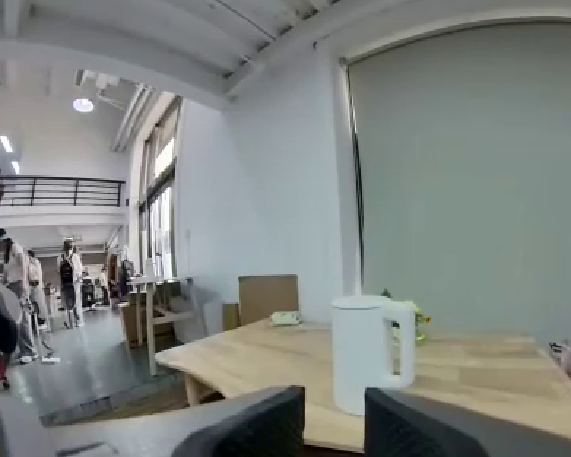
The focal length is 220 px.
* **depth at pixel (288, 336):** 0.96 m
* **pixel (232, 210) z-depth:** 1.96 m
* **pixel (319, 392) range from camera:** 0.46 m
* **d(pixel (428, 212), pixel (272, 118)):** 1.32 m
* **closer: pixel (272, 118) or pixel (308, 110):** Pixel (308, 110)
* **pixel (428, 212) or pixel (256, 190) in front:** Pixel (428, 212)
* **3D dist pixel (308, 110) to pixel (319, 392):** 1.59 m
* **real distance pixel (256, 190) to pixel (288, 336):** 1.15 m
